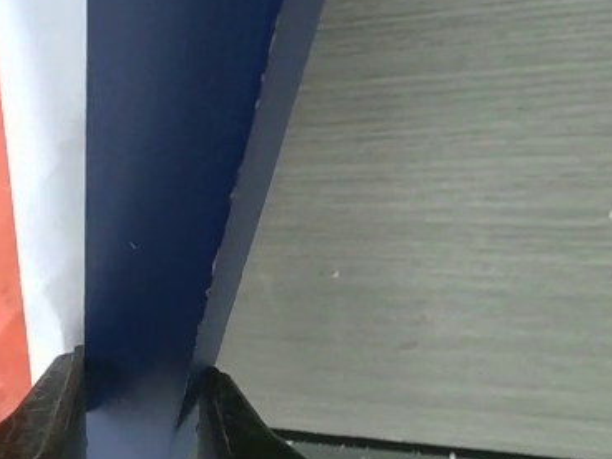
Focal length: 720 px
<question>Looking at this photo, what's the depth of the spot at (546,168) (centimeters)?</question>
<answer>approx. 19.3 cm</answer>
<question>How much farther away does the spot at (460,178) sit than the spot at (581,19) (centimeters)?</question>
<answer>approx. 3.4 cm</answer>
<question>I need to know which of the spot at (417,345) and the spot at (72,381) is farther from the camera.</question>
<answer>the spot at (417,345)</answer>
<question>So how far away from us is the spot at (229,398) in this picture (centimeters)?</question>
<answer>approx. 11.7 cm</answer>
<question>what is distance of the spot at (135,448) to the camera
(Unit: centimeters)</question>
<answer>approx. 14.8 cm</answer>
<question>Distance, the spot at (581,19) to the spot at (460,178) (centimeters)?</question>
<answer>approx. 4.8 cm</answer>
